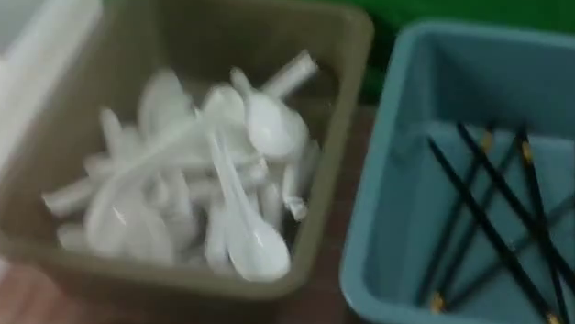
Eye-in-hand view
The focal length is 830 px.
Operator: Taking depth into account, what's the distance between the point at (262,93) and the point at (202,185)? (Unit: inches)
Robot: 3.7 in
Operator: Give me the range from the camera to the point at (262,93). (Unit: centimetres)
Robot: 67.7 cm
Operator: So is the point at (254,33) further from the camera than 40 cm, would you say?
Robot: yes
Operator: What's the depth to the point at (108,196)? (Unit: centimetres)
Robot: 60.1 cm
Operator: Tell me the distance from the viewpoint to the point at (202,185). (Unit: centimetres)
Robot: 63.9 cm
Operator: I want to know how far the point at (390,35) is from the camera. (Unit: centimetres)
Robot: 73.2 cm
